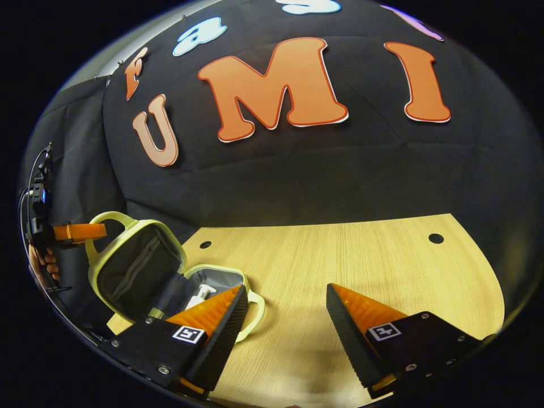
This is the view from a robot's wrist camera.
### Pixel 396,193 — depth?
Roughly 44.5 centimetres from the viewpoint.

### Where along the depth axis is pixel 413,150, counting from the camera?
Maybe 36.1 centimetres.

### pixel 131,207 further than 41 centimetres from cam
yes

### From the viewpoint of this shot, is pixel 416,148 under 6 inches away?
no

